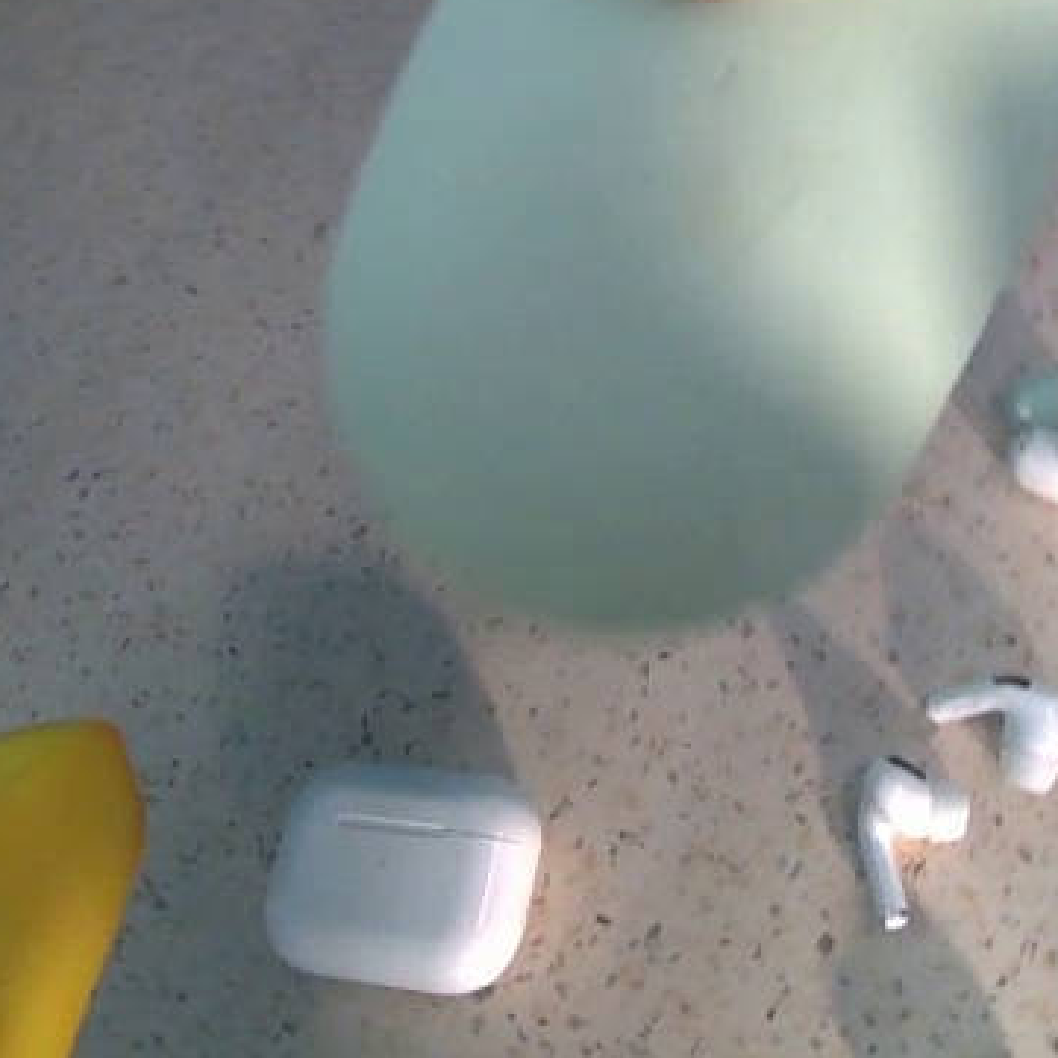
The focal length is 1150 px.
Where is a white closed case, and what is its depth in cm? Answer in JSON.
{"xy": [404, 874], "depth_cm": 23.9}
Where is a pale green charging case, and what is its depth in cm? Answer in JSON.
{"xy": [692, 236], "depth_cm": 6.9}
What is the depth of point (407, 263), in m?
0.07
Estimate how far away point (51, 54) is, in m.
0.49
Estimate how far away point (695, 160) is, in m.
0.07
